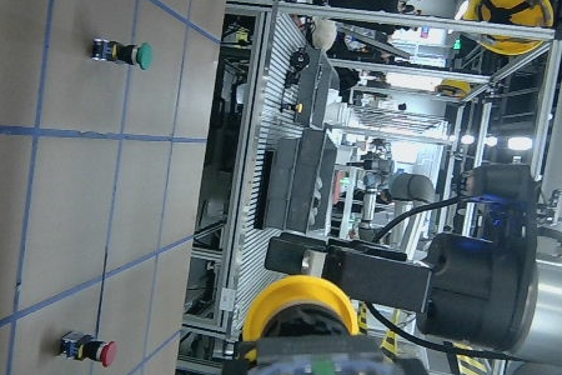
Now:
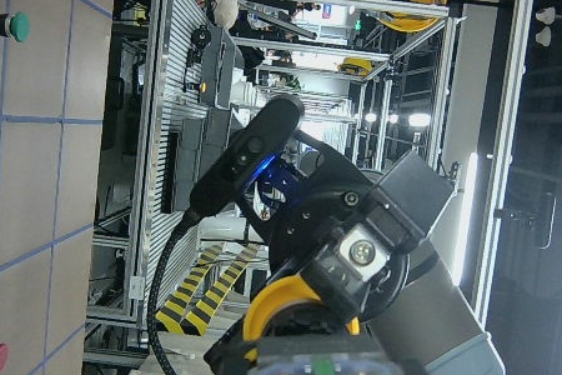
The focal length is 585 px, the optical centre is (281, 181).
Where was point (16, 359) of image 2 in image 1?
[122, 357]
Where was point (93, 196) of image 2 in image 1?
[194, 210]
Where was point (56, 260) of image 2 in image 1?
[160, 268]
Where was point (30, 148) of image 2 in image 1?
[144, 164]
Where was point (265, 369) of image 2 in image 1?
moved
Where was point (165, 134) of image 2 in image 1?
[261, 152]
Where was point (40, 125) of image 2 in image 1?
[153, 143]
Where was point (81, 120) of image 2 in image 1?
[188, 139]
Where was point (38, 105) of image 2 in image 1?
[152, 125]
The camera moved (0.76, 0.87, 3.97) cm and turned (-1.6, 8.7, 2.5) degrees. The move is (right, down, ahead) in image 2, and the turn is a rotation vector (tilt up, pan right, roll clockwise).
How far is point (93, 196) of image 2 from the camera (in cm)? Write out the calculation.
Match in image 1: (194, 210)
Lens distortion: small
Corrected for the turn = (194, 210) rotated by (1.6, -8.7, -2.5) degrees = (102, 200)
Disparity in x = 102 - 93 = 9 px, too small to triangulate
Depth ≈ 129.2 cm
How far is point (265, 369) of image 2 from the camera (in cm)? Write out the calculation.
Match in image 1: it moved, so can't triangulate
Depth ≈ 13.9 cm
